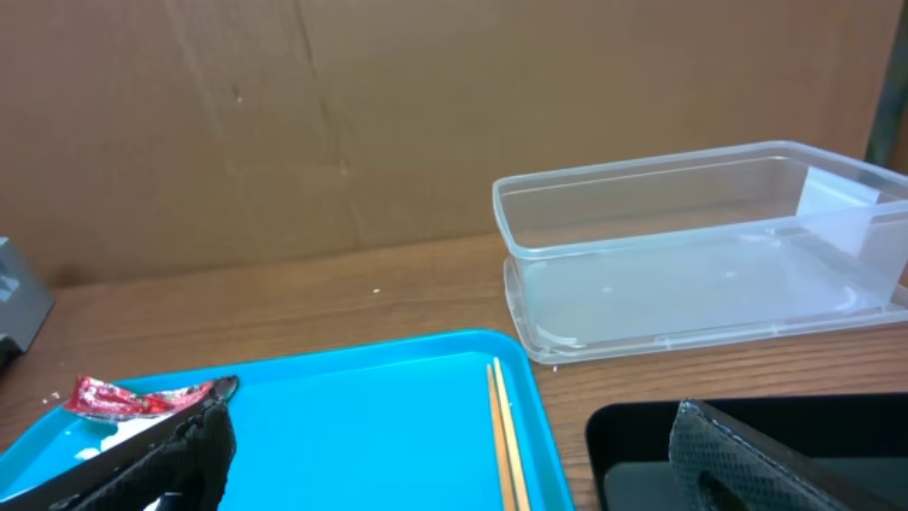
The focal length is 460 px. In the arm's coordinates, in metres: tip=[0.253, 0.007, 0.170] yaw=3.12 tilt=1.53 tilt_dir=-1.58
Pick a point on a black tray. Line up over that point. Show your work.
Black tray: at (846, 430)
Going straight down, the gripper lands: below the picture
Gap right in the picture ≈ 0.200 m
Gap up in the picture ≈ 0.118 m
Picture right, in the arm's axes = (cos(yaw), sin(yaw)) = (cos(3.12), sin(3.12)) = (-1.000, 0.022)
Picture up, in the arm's axes = (-sin(yaw), cos(yaw)) = (-0.022, -1.000)
Move = gap right × picture right + gap up × picture up = 0.200 × (-1.000, 0.022) + 0.118 × (-0.022, -1.000) = (-0.203, -0.114) m
Target = tip + move = (0.253, 0.007) + (-0.203, -0.114) = (0.050, -0.107) m
Distance to move = √((-0.203)² + (-0.114)²) = 0.233 m
Already lined up (within 0.02 m)? 0.233 ≥ 0.02, so no
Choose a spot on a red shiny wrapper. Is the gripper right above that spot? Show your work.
Red shiny wrapper: at (105, 403)
Going straight down, the gripper lands: below the picture
Gap right in the picture ≈ -0.306 m
Gap up in the picture ≈ 0.203 m
Picture right, in the arm's axes = (cos(yaw), sin(yaw)) = (cos(3.12), sin(3.12)) = (-1.000, 0.022)
Picture up, in the arm's axes = (-sin(yaw), cos(yaw)) = (-0.022, -1.000)
Move = gap right × picture right + gap up × picture up = -0.306 × (-1.000, 0.022) + 0.203 × (-0.022, -1.000) = (0.302, -0.210) m
Target = tip + move = (0.253, 0.007) + (0.302, -0.210) = (0.555, -0.203) m
Distance to move = √(0.302² + (-0.210)²) = 0.368 m
Lined up (within 0.02 m)? 0.368 ≥ 0.02, so no
